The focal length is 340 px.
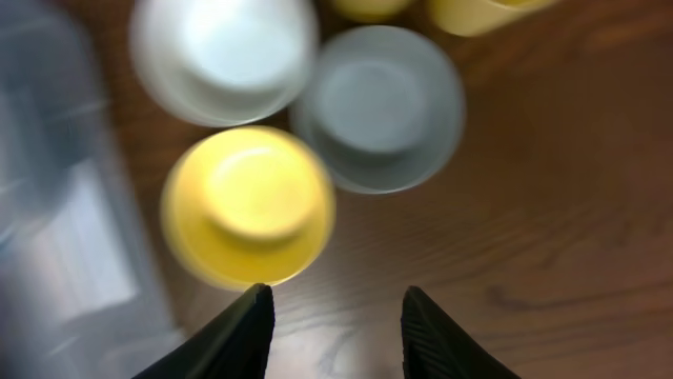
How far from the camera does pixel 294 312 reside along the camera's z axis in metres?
0.307

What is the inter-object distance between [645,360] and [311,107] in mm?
396

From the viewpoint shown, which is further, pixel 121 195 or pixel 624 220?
pixel 624 220

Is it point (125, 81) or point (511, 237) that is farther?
point (511, 237)

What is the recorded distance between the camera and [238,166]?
0.288 m

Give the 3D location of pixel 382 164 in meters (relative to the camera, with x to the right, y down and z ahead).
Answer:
(0.042, -0.020, 0.295)

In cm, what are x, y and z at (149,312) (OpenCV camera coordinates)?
(-16.2, 10.9, 29.9)

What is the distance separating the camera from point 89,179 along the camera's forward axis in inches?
11.18

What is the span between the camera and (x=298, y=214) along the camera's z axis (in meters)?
0.297

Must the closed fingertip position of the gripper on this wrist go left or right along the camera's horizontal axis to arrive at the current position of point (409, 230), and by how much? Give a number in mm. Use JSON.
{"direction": "right", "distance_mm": 68}

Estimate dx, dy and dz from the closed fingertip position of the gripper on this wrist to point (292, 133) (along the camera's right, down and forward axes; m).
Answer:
(-0.034, -0.081, 0.196)

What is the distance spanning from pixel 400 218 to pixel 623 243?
21.1cm

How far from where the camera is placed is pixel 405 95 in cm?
29.1

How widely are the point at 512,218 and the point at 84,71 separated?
388mm

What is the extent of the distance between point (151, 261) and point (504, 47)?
0.356 m

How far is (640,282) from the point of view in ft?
1.041

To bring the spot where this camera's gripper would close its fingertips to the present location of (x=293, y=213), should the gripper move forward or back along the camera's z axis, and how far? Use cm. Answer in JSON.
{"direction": "forward", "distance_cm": 20.2}

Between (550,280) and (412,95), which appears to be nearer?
(412,95)

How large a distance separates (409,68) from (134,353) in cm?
34.8

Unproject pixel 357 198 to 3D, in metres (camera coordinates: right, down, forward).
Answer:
(0.021, 0.009, 0.299)

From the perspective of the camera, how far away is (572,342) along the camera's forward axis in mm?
321

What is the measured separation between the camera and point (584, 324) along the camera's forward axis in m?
0.320

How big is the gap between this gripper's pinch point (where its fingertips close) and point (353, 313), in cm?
22.9

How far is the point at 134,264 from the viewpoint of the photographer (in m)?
0.293

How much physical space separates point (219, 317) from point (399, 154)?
244 mm
